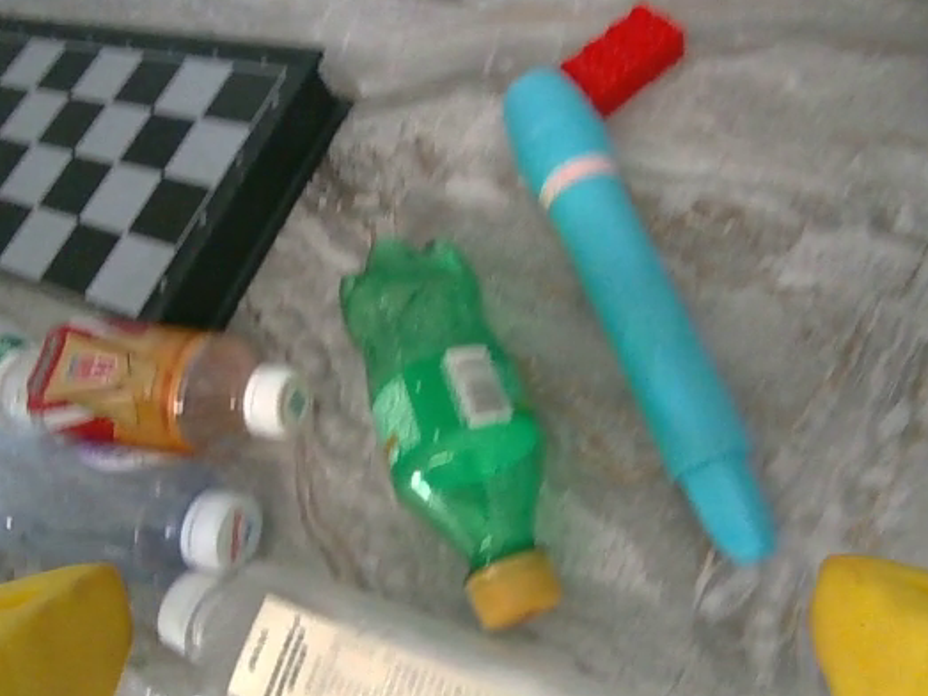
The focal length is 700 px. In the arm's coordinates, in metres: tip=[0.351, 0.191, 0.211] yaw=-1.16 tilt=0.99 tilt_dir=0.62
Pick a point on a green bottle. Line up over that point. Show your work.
Green bottle: pixel (453, 412)
Spot straight below the gripper: (627, 672)
Gap right in the image ≈ -0.044 m
Gap up in the image ≈ 0.081 m
Image right, in the arm's axes = (cos(yaw), sin(yaw)) = (cos(-1.16), sin(-1.16)) = (0.399, -0.917)
Image up, in the arm's axes = (-sin(yaw), cos(yaw)) = (0.917, 0.399)
Move = gap right * image right + gap up * image up = -0.044 * (0.399, -0.917) + 0.081 * (0.917, 0.399) = (0.057, 0.073) m
Target = tip + move = (0.351, 0.191) + (0.057, 0.073) = (0.408, 0.264) m
Length of the move = sqrt(0.057^2 + 0.073^2) = 0.093 m
Lined up before the move (within 0.02 m)? 0.093 >= 0.02, so no
